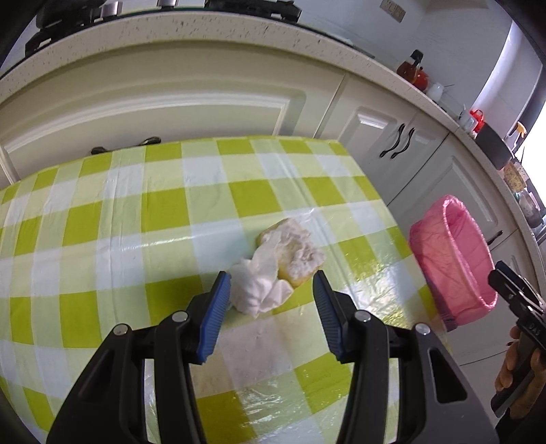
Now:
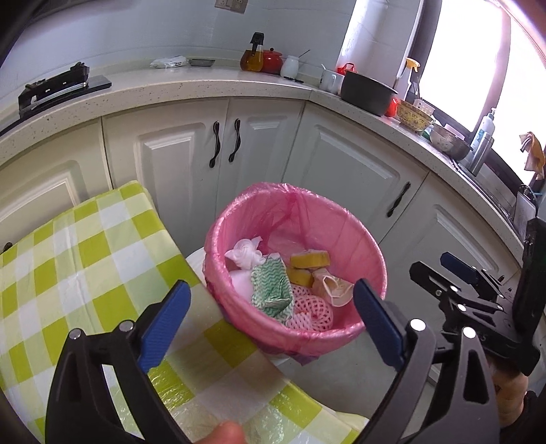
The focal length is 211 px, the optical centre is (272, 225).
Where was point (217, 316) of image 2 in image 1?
[423, 282]
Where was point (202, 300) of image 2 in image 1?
[416, 267]
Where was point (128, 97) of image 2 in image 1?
[382, 74]
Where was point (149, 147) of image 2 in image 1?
[359, 119]
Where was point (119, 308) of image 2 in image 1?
[367, 258]
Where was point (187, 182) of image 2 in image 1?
[360, 160]
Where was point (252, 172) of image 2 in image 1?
[395, 172]
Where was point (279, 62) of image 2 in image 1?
[425, 82]
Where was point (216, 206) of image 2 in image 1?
hidden
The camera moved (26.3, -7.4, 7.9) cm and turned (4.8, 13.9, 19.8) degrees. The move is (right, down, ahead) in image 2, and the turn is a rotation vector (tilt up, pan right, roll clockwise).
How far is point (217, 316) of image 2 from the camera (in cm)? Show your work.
Same point in image 1: (423, 282)
Lens distortion: too large to triangulate
Depth by eye: about 23.6 cm
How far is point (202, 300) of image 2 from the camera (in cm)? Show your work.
Same point in image 1: (416, 267)
Lens distortion: too large to triangulate
Depth by eye: about 24.5 cm
